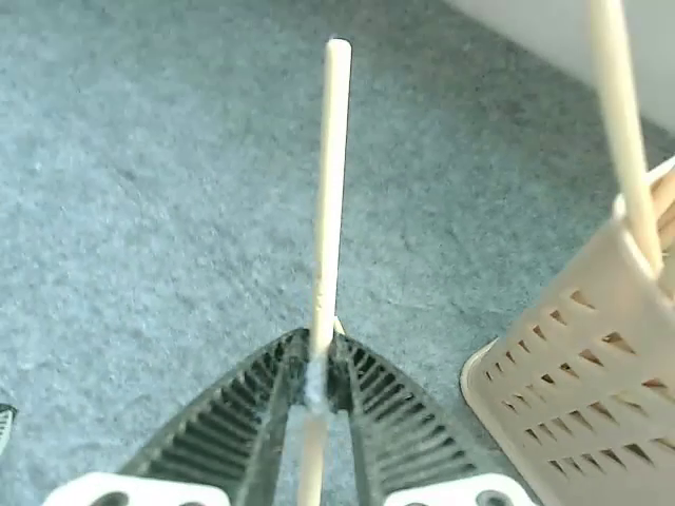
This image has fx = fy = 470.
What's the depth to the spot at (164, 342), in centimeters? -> ~26 centimeters.
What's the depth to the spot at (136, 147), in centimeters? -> ~32 centimeters.
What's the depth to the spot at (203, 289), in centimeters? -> ~27 centimeters.
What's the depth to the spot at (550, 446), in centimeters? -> ~20 centimeters.
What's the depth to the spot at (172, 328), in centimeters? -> ~26 centimeters.
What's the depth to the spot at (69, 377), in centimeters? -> ~25 centimeters.
